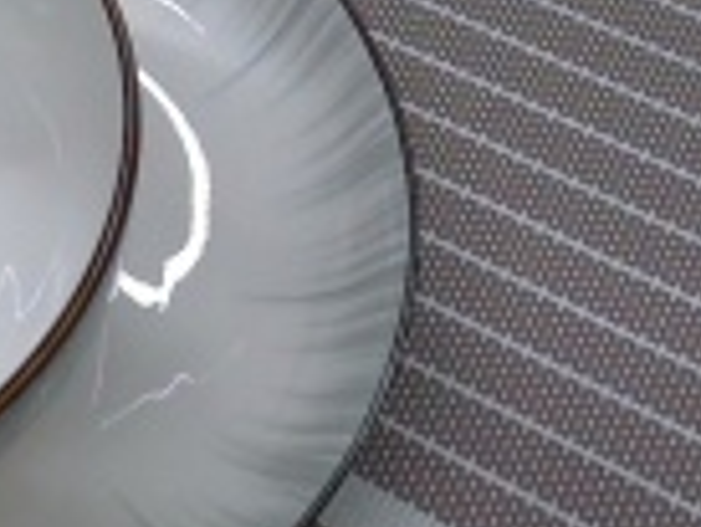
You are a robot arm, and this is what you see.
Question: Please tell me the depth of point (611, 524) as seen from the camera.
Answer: 21.2 centimeters

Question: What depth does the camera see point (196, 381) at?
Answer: 20.0 centimeters

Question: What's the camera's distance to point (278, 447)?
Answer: 18.7 centimeters

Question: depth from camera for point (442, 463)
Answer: 21.2 centimeters

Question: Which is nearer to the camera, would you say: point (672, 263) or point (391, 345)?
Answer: point (391, 345)

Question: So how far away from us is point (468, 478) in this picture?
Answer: 21.1 centimeters

